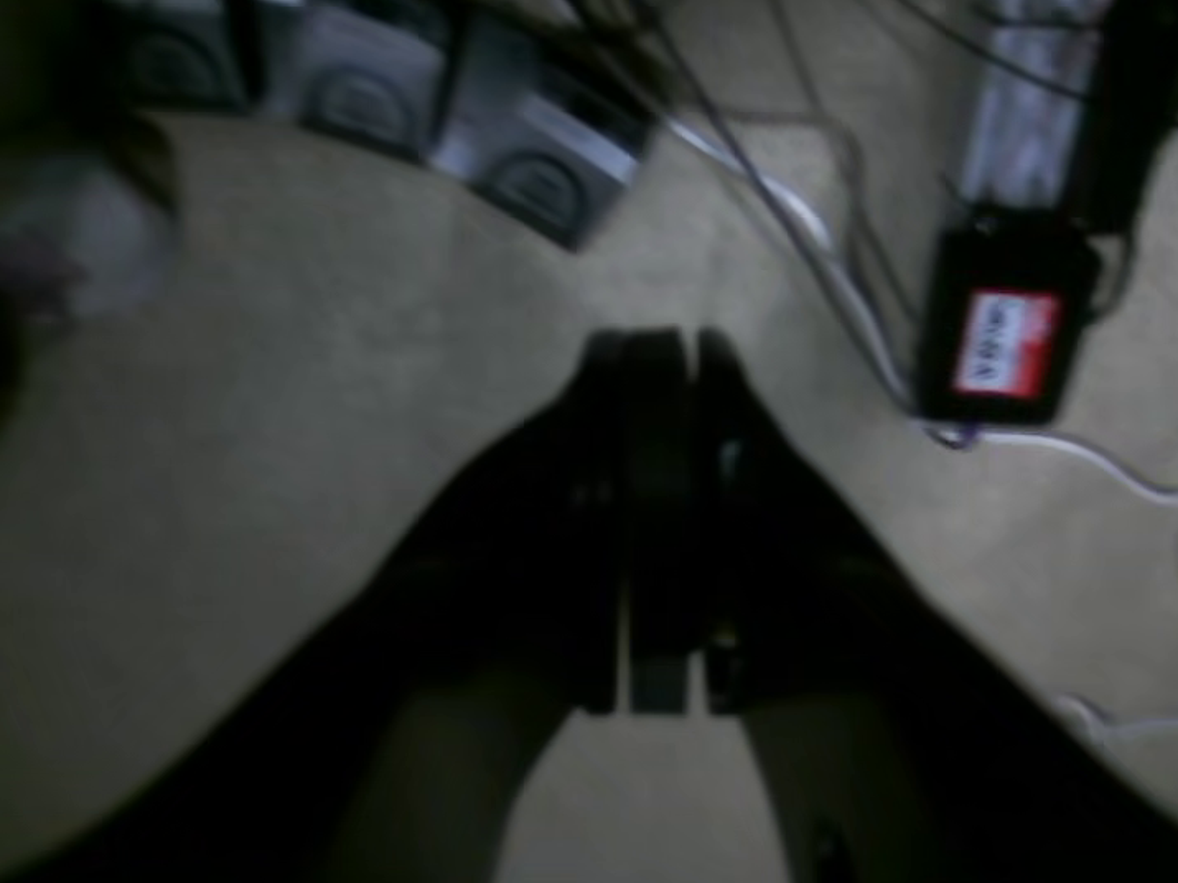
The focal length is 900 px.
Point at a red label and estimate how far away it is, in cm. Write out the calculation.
Position in the image: (1004, 336)
Endpoints: (995, 396), (1016, 291)
Size in pixels = sqrt((1016 - 995)^2 + (396 - 291)^2) = 107 px
Real size: about 7.4 cm
Distance from the camera = focal length * real size / size in pixels = 900 * 7.4 / 107 = 62.2 cm
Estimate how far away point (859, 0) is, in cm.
55.6
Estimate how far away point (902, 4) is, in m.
0.554
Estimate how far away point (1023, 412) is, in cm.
62.0
